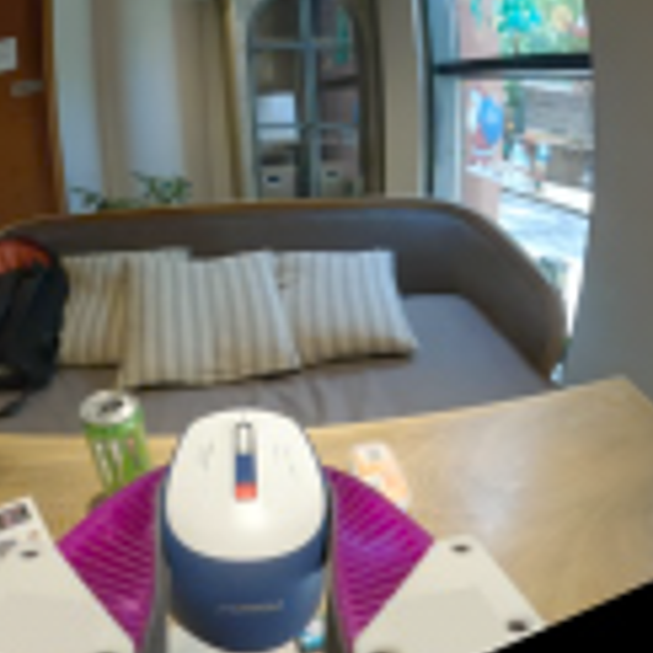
The distance between the lens and the spot at pixel 404,136 is 233.9 centimetres.
A straight line from the spot at pixel 430,505 to the spot at pixel 115,371 would be 94.0 centimetres long.
The spot at pixel 115,371 is at a depth of 114.3 centimetres.
In this photo, of the spot at pixel 575,56 and the spot at pixel 430,505, the one closer to the camera is the spot at pixel 430,505.
The spot at pixel 548,345 appears at a camera distance of 112.6 centimetres.
